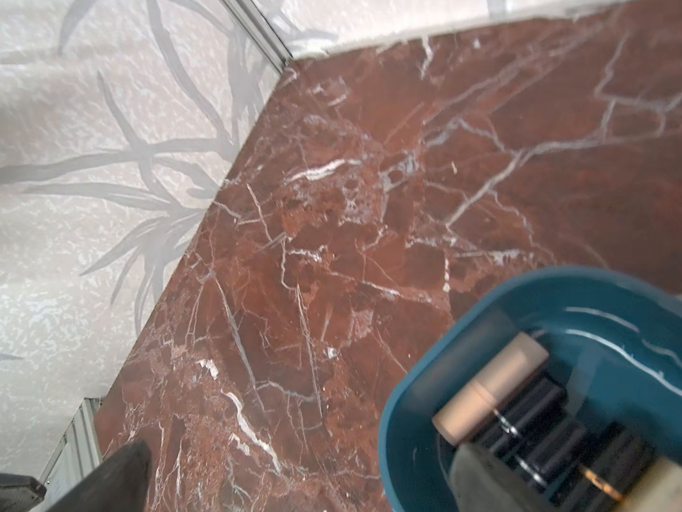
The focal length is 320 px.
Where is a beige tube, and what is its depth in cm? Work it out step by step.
Position in the image: (512, 366)
Opposite edges: (442, 436), (537, 342)
Span in the image = √((537 − 442)² + (436 − 342)²) = 134 px
Real span ≈ 8.3 cm
Depth = focal length × real span ÷ span in the image = 320 × 8.3 ÷ 134 = 19.8 cm
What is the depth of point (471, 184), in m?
0.292
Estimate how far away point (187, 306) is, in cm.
51.4
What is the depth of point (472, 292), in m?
0.259
